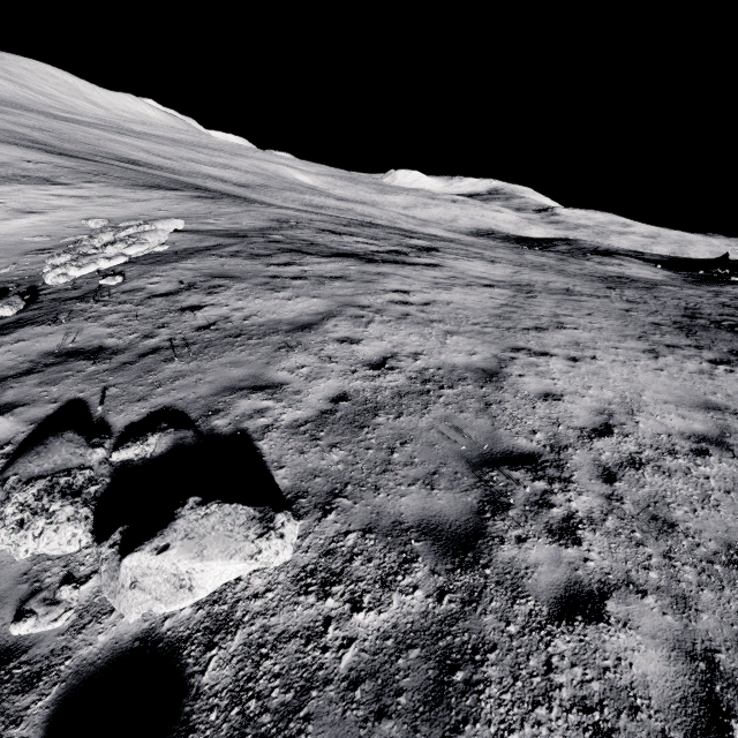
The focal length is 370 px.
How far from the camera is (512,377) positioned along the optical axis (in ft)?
24.1

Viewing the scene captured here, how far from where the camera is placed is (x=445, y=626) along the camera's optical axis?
326 centimetres

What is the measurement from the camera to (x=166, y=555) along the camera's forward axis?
133 inches

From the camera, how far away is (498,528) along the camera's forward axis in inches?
162

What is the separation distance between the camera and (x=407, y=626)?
327 centimetres

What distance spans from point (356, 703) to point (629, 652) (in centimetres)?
236

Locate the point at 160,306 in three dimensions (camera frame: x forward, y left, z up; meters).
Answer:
(9.09, 5.13, 1.55)

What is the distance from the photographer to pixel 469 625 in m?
3.25

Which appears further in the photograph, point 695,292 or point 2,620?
point 695,292

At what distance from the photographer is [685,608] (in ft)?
11.9

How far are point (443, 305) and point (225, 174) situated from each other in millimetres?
83982

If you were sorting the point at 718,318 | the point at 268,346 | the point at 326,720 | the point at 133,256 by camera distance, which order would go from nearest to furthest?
the point at 326,720 < the point at 268,346 < the point at 133,256 < the point at 718,318

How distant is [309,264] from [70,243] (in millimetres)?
9523

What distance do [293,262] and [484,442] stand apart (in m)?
9.71

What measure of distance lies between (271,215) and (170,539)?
64.2 feet

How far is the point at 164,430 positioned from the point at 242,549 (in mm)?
2497

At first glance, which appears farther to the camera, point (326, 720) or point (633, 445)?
point (633, 445)

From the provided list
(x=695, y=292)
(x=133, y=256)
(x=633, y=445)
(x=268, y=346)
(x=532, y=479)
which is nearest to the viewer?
(x=532, y=479)

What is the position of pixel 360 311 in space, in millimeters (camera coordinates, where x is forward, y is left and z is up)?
(9242, 217, 1430)

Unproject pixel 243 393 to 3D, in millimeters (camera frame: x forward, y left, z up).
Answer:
(6059, 2054, -407)

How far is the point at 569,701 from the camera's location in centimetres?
283

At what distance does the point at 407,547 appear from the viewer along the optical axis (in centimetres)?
385
